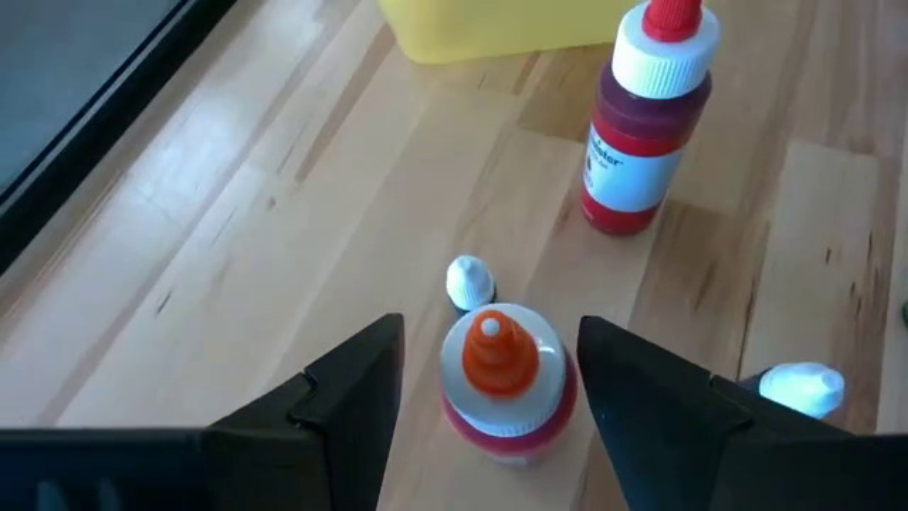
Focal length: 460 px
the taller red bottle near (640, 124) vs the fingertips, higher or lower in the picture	higher
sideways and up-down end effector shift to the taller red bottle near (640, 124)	4.8 cm to the right, 4.6 cm up
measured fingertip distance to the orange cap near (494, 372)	0.9 cm
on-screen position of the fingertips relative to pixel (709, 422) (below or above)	above
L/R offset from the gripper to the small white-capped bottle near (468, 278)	0.6 cm to the left
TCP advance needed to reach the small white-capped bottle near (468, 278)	6.2 cm
